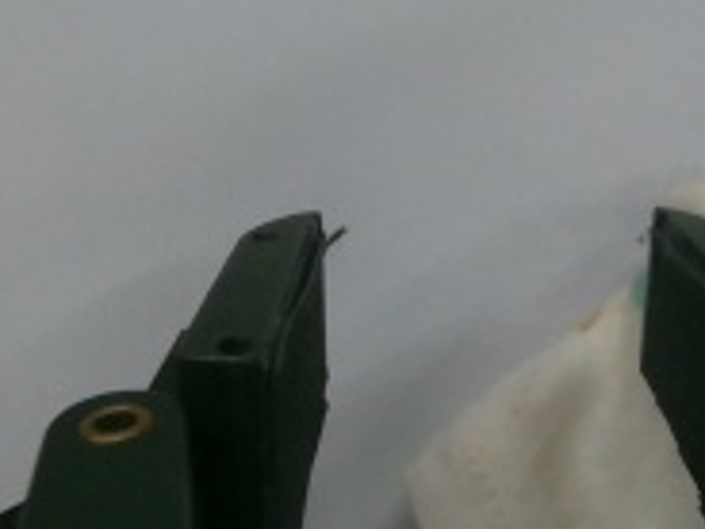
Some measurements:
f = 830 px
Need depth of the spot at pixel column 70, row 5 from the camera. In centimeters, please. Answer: 17.6
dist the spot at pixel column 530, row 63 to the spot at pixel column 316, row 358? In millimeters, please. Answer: 89
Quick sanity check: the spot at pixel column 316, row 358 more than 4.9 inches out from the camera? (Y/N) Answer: N
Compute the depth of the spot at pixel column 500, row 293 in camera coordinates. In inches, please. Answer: 5.4
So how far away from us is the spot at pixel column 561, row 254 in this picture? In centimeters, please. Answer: 14.0
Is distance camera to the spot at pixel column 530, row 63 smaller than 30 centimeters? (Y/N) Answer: Y
